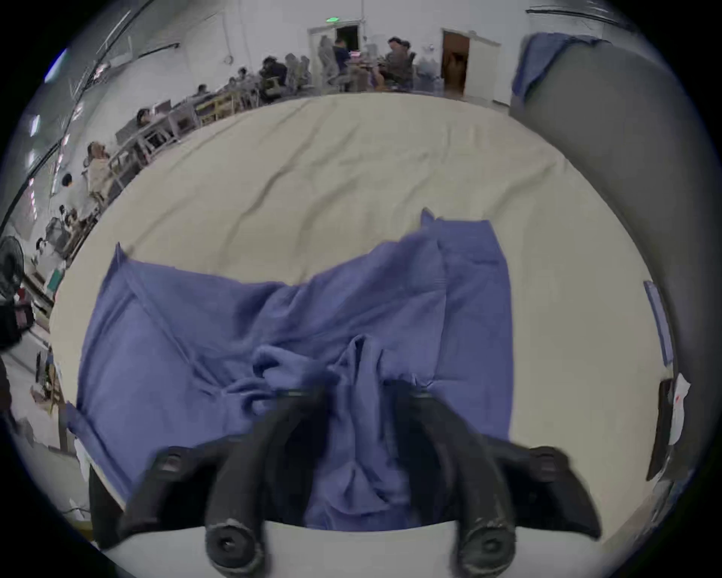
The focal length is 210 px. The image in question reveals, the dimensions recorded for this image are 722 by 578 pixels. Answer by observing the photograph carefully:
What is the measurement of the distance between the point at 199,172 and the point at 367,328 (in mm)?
509

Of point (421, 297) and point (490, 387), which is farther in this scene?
point (421, 297)

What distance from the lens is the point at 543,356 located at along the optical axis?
0.129m

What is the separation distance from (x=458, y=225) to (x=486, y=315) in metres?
0.100

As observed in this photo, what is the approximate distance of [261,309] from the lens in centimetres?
19.1

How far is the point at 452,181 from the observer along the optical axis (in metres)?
0.247

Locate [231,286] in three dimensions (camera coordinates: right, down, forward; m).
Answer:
(-0.122, -0.003, 0.179)

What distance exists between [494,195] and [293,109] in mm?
773

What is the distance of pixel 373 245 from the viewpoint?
19.1 cm

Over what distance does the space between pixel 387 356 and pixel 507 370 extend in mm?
98

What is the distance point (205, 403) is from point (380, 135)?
19.36 inches

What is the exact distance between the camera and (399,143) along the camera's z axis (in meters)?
0.320

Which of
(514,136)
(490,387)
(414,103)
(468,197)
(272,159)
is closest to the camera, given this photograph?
(490,387)

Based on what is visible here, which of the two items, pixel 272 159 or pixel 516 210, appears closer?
pixel 516 210

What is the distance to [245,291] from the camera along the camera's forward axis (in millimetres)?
191

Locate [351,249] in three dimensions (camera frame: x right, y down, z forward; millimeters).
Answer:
(-8, -36, 191)

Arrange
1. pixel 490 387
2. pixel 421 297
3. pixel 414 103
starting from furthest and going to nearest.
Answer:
1. pixel 414 103
2. pixel 421 297
3. pixel 490 387

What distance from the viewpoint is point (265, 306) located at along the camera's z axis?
18.9 cm

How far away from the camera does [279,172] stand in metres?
0.282

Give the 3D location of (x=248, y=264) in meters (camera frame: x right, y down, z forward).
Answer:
(-0.110, -0.024, 0.191)

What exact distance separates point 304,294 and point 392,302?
8.4 cm

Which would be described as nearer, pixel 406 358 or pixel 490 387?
pixel 490 387

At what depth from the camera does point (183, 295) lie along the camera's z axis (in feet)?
0.697
